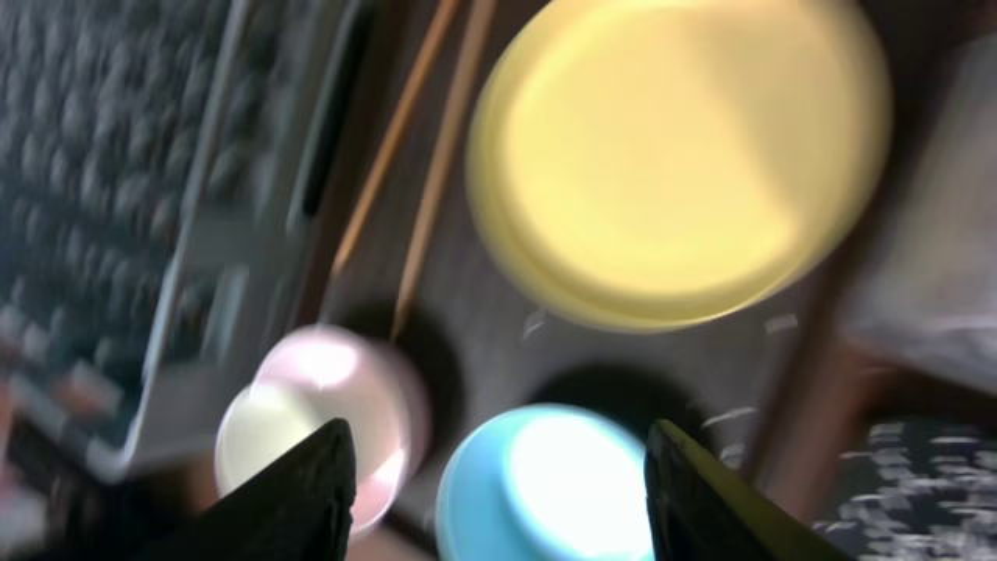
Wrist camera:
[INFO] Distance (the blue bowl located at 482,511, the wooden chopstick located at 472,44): 27.2 centimeters
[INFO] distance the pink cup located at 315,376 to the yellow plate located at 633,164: 23.0 centimeters
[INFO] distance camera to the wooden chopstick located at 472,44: 30.8 centimeters
